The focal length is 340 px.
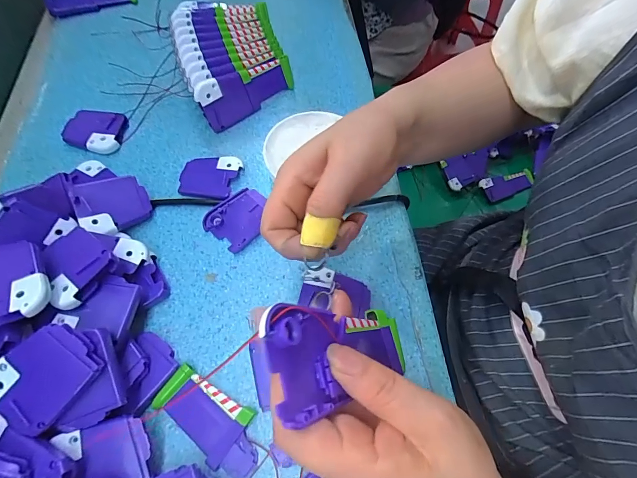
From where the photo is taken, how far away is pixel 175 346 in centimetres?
28.4

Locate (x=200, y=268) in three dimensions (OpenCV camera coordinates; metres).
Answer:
(-0.110, 0.028, 0.316)

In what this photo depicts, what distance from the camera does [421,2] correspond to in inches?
26.28

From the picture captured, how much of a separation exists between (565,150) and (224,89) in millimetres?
320

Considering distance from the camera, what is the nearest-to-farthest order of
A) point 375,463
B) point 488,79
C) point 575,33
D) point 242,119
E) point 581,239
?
point 375,463 < point 581,239 < point 575,33 < point 488,79 < point 242,119

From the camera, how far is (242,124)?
392 mm

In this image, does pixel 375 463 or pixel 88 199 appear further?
pixel 88 199

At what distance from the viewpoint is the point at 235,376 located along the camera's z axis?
275 millimetres

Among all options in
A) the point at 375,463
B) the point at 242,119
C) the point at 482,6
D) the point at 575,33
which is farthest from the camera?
the point at 482,6

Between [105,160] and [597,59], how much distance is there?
44.4cm

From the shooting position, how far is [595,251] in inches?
8.23

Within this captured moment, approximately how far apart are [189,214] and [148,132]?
123 millimetres

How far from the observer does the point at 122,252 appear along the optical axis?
290mm

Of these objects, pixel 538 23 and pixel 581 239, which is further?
pixel 538 23

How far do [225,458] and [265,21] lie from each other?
46.8 cm

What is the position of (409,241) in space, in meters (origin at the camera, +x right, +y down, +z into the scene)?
(0.089, 0.003, 0.330)

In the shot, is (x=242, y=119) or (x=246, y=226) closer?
(x=246, y=226)

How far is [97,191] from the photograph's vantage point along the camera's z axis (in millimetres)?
312

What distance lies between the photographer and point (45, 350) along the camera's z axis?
8.53 inches

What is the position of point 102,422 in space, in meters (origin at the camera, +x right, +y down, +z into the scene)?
(-0.146, 0.124, 0.230)

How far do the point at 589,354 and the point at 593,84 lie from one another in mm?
191

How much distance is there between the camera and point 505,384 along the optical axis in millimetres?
295

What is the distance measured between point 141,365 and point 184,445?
0.07 meters
